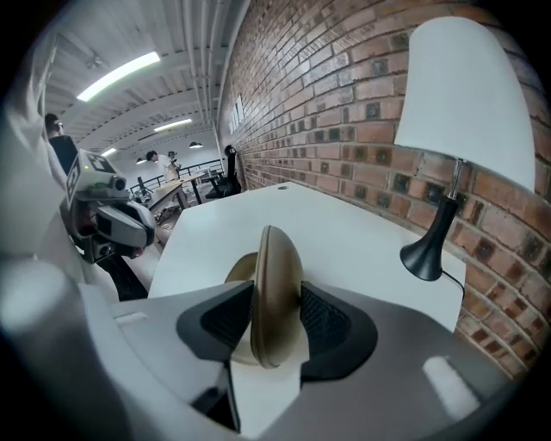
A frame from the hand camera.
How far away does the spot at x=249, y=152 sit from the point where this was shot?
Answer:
1.34 meters.
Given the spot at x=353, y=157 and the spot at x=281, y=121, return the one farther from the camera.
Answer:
The spot at x=281, y=121.
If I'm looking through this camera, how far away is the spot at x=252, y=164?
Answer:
1.36 meters.
